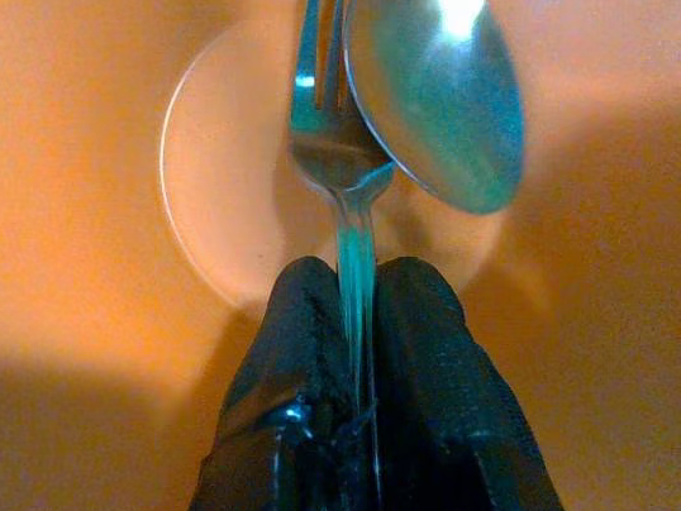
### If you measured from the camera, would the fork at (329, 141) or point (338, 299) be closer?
The nearer one is point (338, 299).

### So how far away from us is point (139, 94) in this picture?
11.6 cm, roughly.

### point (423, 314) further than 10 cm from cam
No

